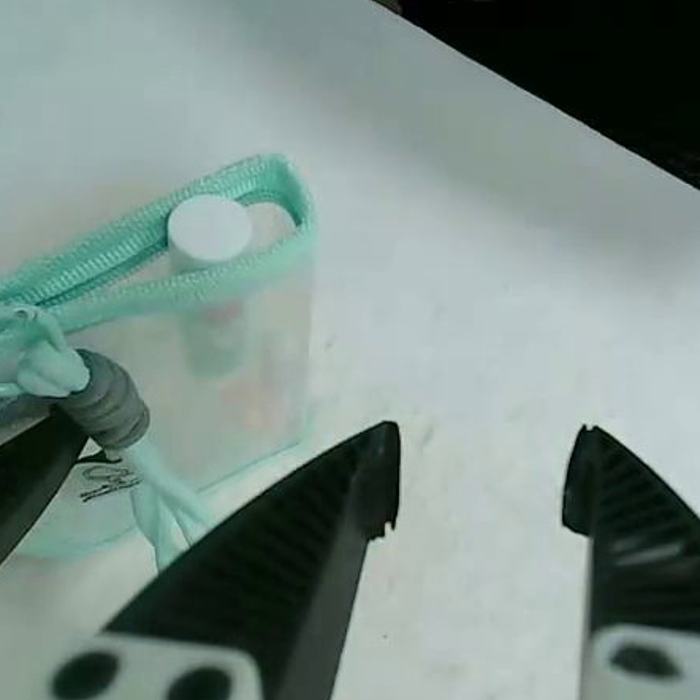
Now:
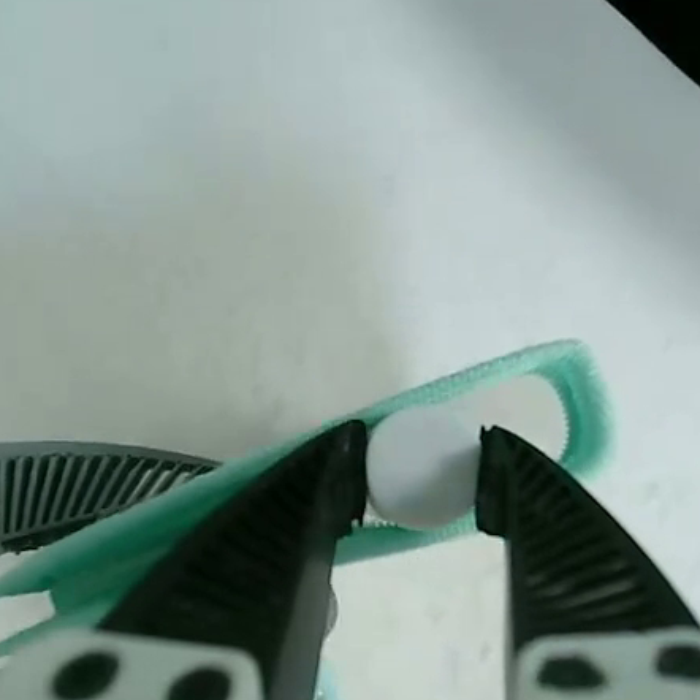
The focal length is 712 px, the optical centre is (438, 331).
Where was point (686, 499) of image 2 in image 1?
[546, 416]
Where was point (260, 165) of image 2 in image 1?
[97, 199]
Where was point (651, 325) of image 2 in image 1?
[487, 275]
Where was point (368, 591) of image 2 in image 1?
hidden
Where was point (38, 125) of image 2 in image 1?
out of view
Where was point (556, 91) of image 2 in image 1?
[365, 91]
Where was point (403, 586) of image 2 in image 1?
hidden
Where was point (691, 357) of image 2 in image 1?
[527, 295]
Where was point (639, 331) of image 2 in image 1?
[477, 282]
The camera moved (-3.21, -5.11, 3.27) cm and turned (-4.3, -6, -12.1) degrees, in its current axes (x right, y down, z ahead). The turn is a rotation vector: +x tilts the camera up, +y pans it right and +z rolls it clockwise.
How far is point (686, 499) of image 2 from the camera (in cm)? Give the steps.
Match in image 1: (546, 416)
Lens distortion: small
Without the rotation = (546, 416) rotated by (4.3, 6, 12.1) degrees = (607, 393)
Shift in y = 393 - 499 = -106 px
Pixels from centre = 393 - 331 = 62 px
Depth = (focal length * move down - pixels from centre * move ahead) / shift = (712 * (-5.11) - 62 * 3.27) / (-106) = (-3638.32 - 202.74) / (-106) = -3841.06 / (-106) = 36.2 cm
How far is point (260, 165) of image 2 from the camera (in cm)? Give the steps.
Match in image 1: (97, 199)
Lens distortion: small
Without the rotation = (97, 199) rotated by (4.3, 6, 12.1) degrees = (218, 90)
Shift in y = 90 - 165 = -75 px
Pixels from centre = 90 - 331 = -241 px
Depth = (focal length * move down - pixels from centre * move ahead) / shift = (712 * (-5.11) - (-241) * 3.27) / (-75) = (-3638.32 - (-788.07)) / (-75) = -2850.25 / (-75) = 38.0 cm
